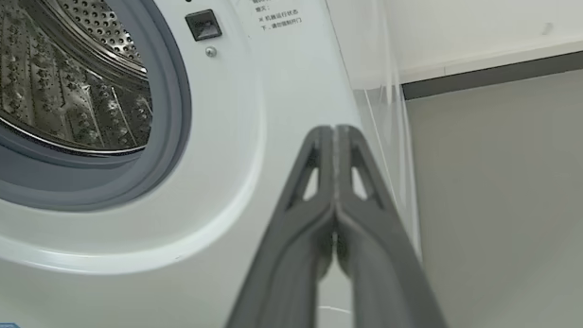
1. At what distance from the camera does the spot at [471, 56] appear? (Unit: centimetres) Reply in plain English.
By my estimate, the spot at [471, 56] is 94.3 centimetres from the camera.
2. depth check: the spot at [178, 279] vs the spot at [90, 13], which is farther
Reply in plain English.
Given the spot at [178, 279] and the spot at [90, 13], the farther one from the lens is the spot at [90, 13].
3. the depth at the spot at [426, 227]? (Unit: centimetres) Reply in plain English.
The distance from the camera to the spot at [426, 227] is 76.8 centimetres.
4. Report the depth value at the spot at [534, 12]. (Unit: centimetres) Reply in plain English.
From the lens, the spot at [534, 12] is about 85.9 centimetres away.
